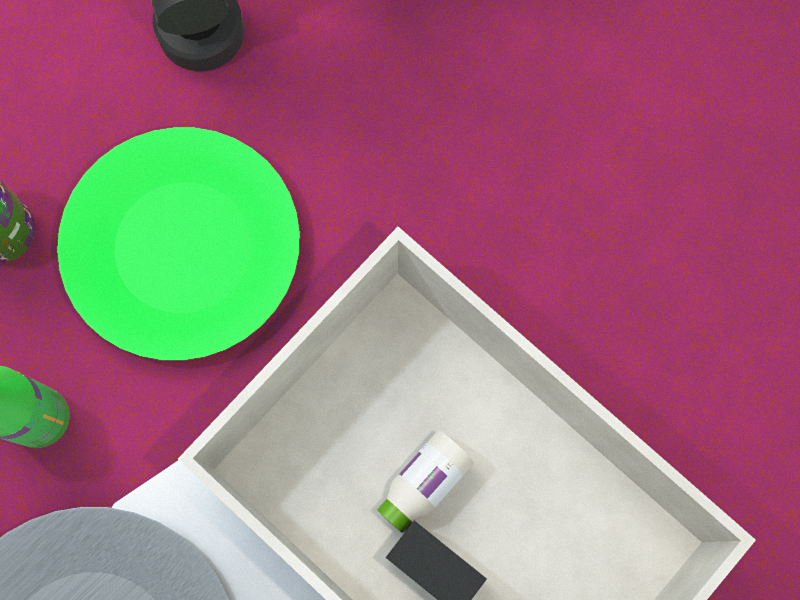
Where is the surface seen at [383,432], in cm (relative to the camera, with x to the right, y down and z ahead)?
(-1.5, 12.0, 103.1)

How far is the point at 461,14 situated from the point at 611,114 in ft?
0.583

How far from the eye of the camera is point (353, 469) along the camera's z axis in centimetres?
102.4

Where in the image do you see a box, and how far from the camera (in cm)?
(435, 565), 95.2 cm

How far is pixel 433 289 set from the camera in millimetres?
1002

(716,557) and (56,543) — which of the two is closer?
(716,557)

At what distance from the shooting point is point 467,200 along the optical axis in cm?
108.4

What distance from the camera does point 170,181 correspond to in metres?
1.081

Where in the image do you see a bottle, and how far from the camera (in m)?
(425, 481), 0.980 m

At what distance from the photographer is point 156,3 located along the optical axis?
3.271 ft

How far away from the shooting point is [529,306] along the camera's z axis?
1.062 m

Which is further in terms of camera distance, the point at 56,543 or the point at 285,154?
the point at 285,154

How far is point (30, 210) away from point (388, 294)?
13.61 inches

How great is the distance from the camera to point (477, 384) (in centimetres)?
104.1

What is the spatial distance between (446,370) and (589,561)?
0.211m

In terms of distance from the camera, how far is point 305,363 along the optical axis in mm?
1011

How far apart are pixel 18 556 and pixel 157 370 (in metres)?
0.200

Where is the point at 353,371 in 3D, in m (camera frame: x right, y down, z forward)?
(-0.042, 0.065, 1.043)

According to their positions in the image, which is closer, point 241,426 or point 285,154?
point 241,426
